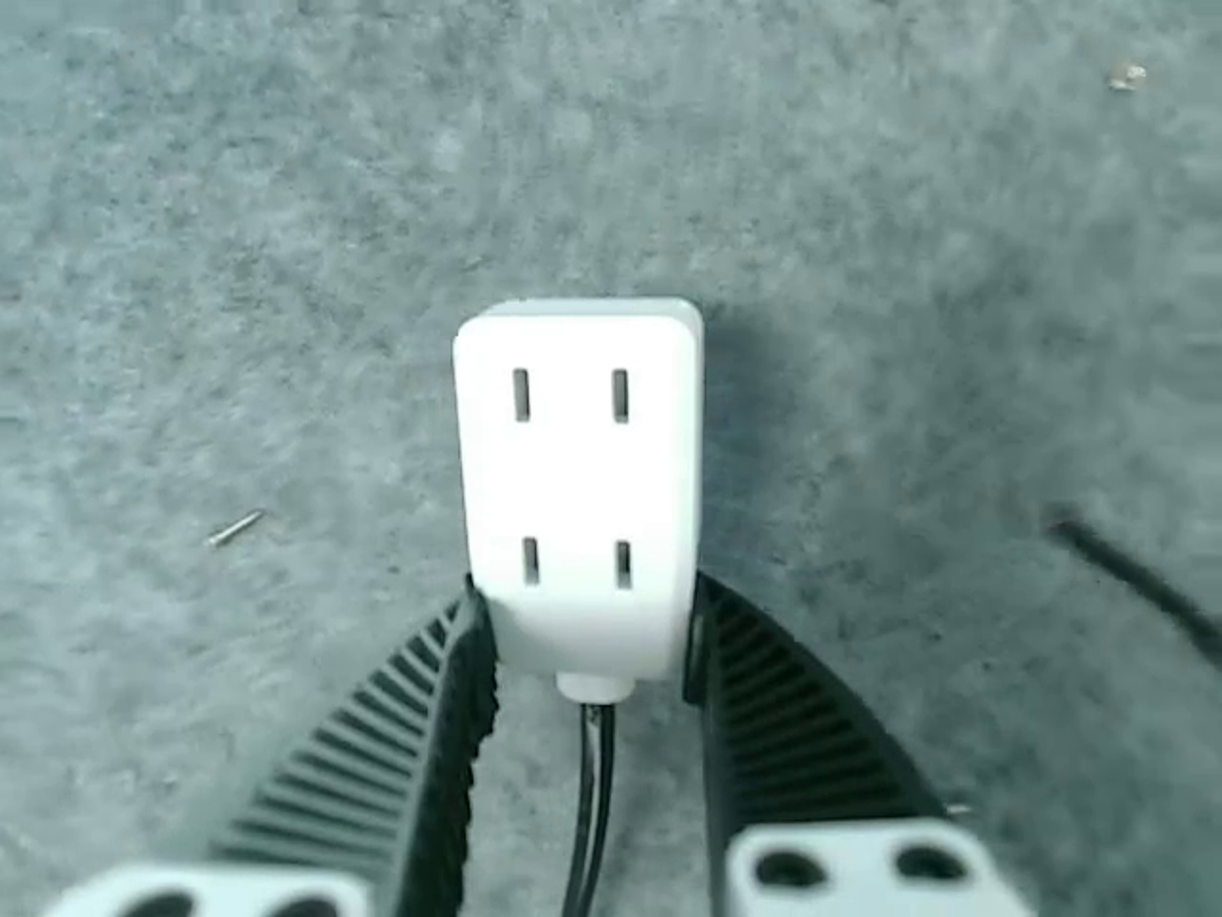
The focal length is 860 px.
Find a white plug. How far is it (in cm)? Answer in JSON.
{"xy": [579, 390], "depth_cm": 10.6}
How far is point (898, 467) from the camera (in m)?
0.139
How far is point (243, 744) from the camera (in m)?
0.147
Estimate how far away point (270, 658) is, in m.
0.146
